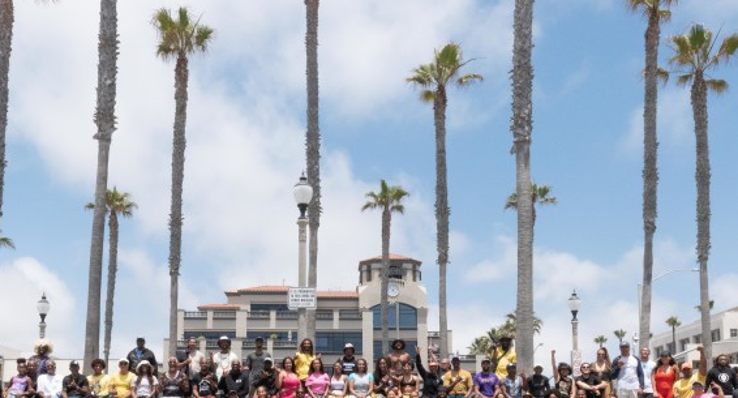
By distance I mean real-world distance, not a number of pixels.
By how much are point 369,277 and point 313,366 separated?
48.2 meters

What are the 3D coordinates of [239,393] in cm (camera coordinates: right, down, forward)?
(-231, 345, 1410)

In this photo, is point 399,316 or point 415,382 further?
point 399,316

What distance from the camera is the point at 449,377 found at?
14360 mm

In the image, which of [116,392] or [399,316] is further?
[399,316]

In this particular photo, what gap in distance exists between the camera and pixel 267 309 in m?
63.9

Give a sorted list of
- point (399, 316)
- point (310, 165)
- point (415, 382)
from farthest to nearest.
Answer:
point (399, 316) > point (310, 165) > point (415, 382)

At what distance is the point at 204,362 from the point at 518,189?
25.2ft

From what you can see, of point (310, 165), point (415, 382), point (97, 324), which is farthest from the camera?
point (310, 165)

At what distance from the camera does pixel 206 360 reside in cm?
1642

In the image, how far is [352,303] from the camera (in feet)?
206

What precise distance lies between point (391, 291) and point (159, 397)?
2952cm

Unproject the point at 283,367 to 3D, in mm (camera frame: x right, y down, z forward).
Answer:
(-1584, 3110, 14759)

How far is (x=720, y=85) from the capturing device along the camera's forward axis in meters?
27.8

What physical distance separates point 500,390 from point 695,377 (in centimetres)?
339

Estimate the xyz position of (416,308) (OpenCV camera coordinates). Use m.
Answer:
(3.38, 8.02, 58.92)

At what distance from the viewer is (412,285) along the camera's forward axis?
59331 mm

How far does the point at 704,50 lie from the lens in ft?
89.6

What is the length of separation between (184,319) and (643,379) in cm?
4757

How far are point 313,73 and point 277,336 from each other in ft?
125

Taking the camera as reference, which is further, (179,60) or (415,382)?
(179,60)

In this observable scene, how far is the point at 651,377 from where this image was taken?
579 inches

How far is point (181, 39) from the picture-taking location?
1159 inches
